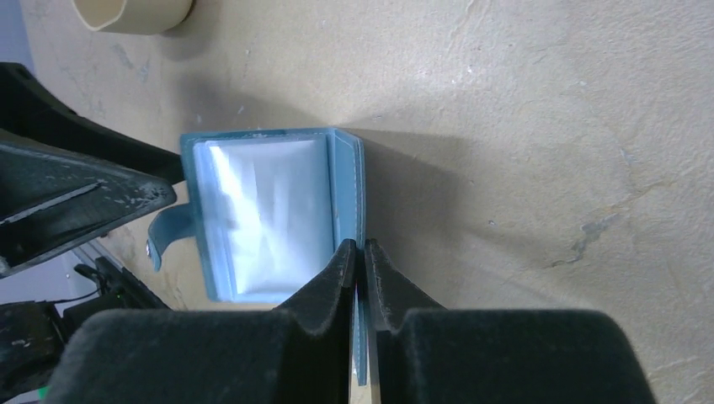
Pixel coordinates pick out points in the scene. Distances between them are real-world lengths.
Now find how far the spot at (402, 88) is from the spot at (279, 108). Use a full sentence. The distance of the spot at (279, 108) from the spot at (402, 88) is about 8.5 cm.
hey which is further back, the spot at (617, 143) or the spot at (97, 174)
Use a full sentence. Of the spot at (617, 143) and the spot at (97, 174), the more remote from the camera is the spot at (97, 174).
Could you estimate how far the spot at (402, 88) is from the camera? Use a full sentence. The camera sees the spot at (402, 88) at a depth of 16.2 cm.
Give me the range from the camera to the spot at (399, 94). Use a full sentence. The spot at (399, 94) appears at a camera distance of 16.4 cm.
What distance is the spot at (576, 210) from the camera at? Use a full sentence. From the viewpoint of this photo, the spot at (576, 210) is 13.2 cm away.
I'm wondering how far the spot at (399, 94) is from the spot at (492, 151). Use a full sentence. Measured point to point, the spot at (492, 151) and the spot at (399, 94) are 4.9 cm apart.
